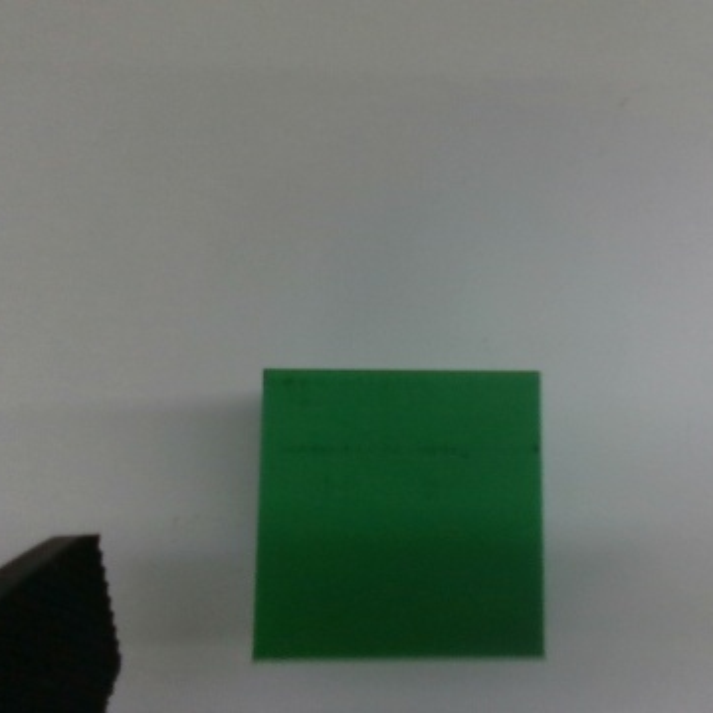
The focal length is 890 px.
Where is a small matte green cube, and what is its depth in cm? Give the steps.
Location: (399, 541)
Opposite edges: (399, 371), (399, 656)
Apparent size = 656 − 371 = 285 px
Physical size ≈ 4.6 cm
Depth = focal length × physical size ÷ apparent size = 890 × 4.6 ÷ 285 = 14.4 cm
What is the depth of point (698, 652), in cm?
19.2
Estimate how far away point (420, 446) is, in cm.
14.6
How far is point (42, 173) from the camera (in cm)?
20.0
